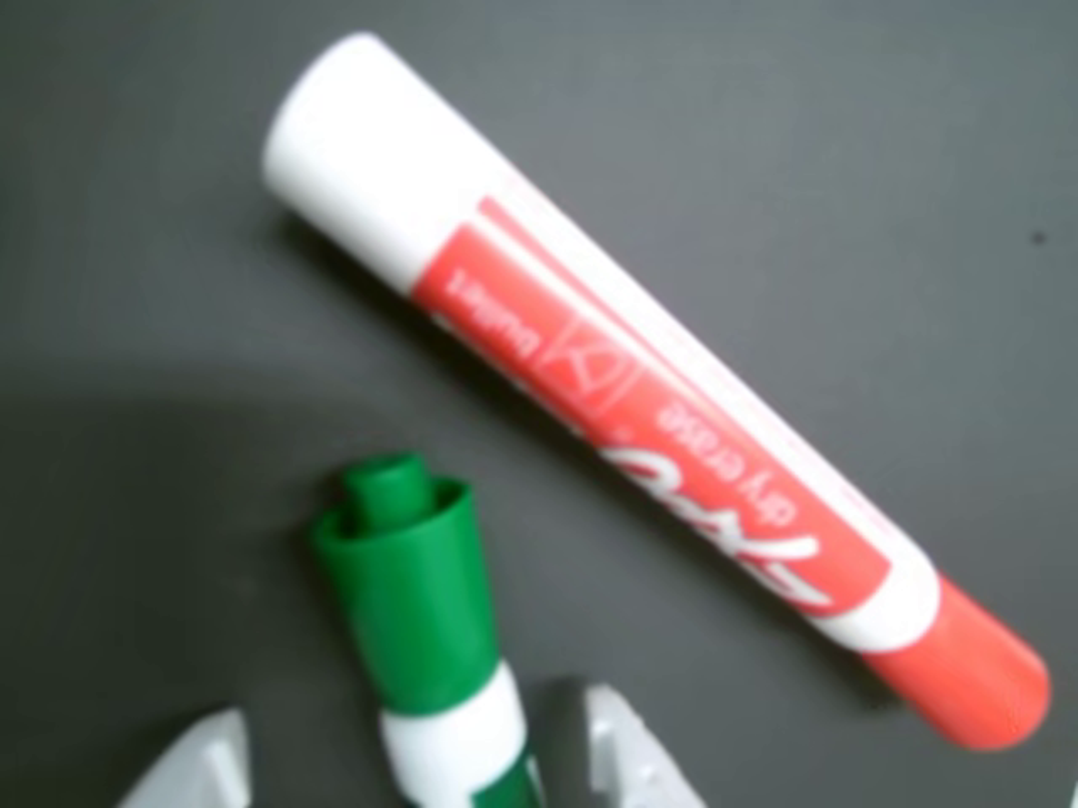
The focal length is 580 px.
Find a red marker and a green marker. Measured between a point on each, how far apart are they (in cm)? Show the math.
Red marker: pixel (373, 155), depth ≈ 6.0 cm
Green marker: pixel (398, 551), depth ≈ 6.9 cm
Difference in the image plane ≈ 4.3 cm
Depth difference = 6.9 - 6.0 = 0.9 cm
Straight-line distance = √(difference in the image plane² + depth difference²) = √(4.3² + 0.9²) = 4.4 cm
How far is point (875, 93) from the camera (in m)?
0.089
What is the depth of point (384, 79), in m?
0.061
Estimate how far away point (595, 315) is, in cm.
6.8
